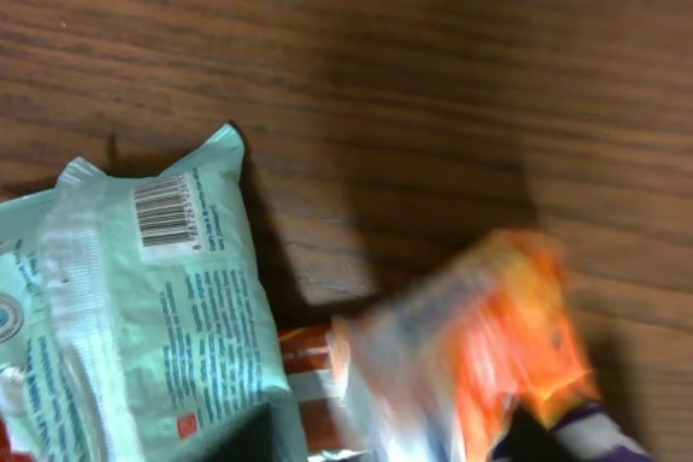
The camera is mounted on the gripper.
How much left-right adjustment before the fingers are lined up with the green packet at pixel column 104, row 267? left: 0.069 metres
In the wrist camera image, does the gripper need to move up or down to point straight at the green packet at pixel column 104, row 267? up
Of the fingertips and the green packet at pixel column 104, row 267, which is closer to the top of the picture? the green packet at pixel column 104, row 267
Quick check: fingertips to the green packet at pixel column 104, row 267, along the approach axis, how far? 0.028 metres
